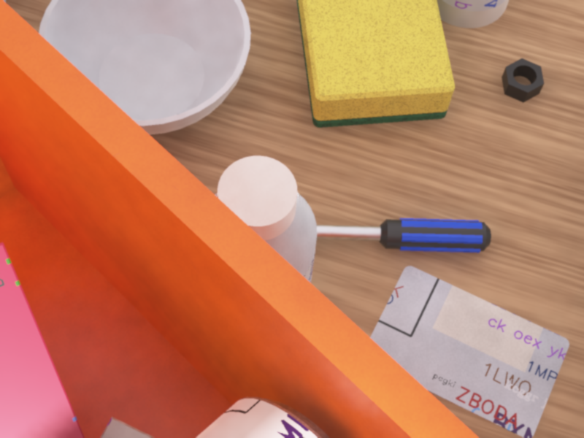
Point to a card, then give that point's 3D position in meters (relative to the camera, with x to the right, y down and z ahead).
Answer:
(471, 350), at (0.085, 0.062, 0.458)

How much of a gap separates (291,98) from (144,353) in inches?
6.29

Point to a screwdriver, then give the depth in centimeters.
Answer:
[416,234], 46.9 centimeters

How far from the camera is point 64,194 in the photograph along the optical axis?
1.325ft

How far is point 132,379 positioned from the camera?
0.445 meters

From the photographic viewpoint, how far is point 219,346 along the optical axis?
37.6 centimetres

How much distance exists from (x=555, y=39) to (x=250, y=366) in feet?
0.949

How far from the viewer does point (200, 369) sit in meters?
0.439

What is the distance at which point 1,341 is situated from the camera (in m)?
0.326

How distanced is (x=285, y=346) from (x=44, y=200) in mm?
189

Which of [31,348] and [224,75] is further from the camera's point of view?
[224,75]

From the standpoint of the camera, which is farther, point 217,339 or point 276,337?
point 217,339

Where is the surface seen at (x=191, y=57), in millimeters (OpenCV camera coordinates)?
(-54, -87, 523)

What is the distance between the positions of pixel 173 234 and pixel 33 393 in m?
0.075

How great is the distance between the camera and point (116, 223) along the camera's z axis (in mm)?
367

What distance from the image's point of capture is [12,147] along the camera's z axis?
1.375ft

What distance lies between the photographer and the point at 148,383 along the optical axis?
444 millimetres

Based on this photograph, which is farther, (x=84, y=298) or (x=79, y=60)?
(x=79, y=60)

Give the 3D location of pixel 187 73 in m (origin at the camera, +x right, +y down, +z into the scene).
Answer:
(-0.056, -0.078, 0.519)
